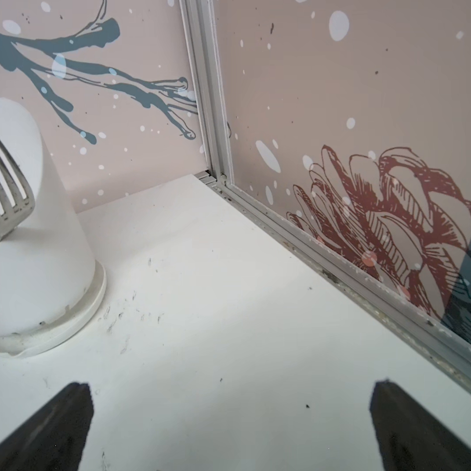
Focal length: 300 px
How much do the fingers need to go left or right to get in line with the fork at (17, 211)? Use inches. 5.2 in to the left
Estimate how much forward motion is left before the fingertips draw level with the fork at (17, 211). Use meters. 0.104 m
